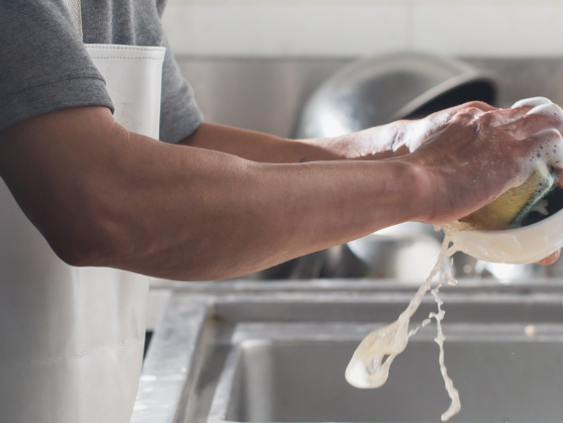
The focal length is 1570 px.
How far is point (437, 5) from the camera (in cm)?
235.1
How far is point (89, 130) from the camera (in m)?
0.974
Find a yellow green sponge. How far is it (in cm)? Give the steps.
Location: (513, 202)
Edge pixels: (476, 228), (552, 174)
Size in the image = √((552 - 476)² + (228 - 174)²) = 93 px
True size ≈ 6.9 cm
Depth = focal length × true size / size in the image = 1570 × 6.9 / 93 = 116.5 cm
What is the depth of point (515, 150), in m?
1.128
